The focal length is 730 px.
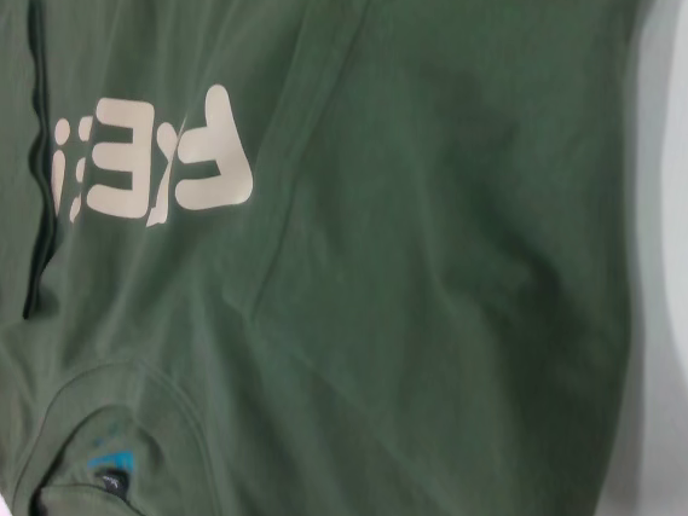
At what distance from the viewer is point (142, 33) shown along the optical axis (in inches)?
13.17

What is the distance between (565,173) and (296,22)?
0.368ft

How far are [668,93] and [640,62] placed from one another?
0.038ft

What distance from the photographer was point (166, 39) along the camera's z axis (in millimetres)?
322

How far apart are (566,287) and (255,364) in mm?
120

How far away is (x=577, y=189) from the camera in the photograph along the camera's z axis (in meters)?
0.204

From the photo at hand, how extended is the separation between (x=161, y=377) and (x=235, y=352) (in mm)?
56

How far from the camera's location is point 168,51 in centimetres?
32.0

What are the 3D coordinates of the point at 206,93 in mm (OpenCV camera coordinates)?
(-54, -64, 290)

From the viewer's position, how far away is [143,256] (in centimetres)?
32.7

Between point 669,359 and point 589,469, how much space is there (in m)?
0.039

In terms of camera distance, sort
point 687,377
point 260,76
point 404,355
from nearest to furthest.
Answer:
point 687,377, point 404,355, point 260,76

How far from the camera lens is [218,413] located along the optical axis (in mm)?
280

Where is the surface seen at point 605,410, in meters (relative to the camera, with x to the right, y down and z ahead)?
(0.072, 0.042, 0.202)

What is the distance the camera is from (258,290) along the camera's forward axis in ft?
0.882

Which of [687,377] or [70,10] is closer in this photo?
[687,377]

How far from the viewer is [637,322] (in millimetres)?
196

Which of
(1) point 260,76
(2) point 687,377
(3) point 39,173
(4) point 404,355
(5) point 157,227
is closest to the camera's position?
(2) point 687,377

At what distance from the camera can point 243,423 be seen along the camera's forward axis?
0.891 ft

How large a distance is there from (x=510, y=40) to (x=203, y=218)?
0.144m

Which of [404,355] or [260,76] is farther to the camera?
[260,76]

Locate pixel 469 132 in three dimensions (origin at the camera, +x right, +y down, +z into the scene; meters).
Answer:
(0.038, -0.038, 0.223)

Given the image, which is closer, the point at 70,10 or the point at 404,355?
the point at 404,355
